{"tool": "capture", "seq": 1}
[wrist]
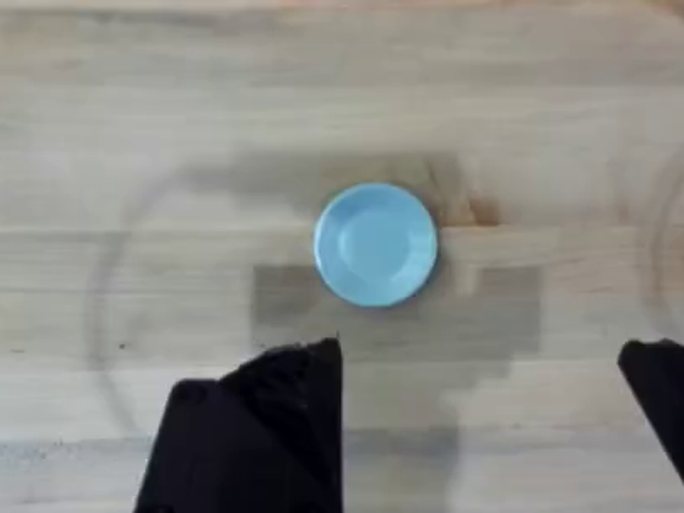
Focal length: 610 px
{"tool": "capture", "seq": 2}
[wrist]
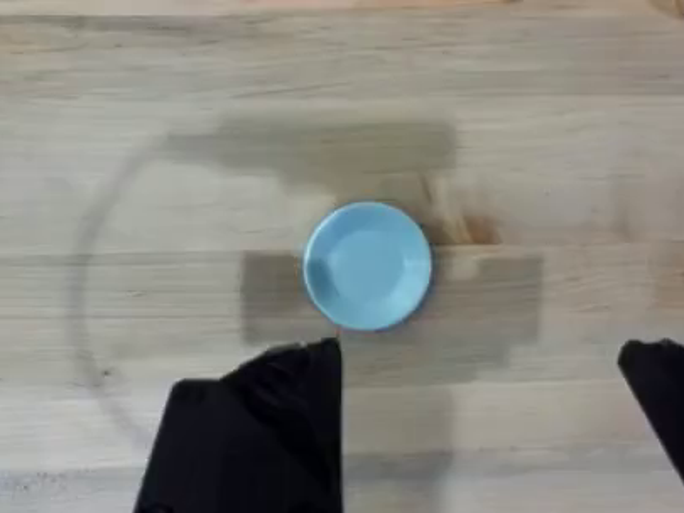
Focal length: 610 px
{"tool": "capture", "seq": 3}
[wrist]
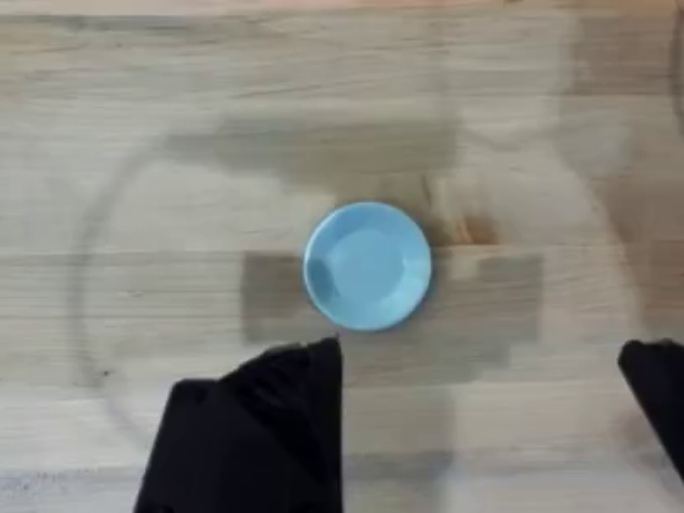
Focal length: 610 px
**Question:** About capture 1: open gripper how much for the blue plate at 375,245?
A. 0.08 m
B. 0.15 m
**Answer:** A. 0.08 m

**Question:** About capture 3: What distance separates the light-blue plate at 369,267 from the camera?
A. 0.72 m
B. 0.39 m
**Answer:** B. 0.39 m

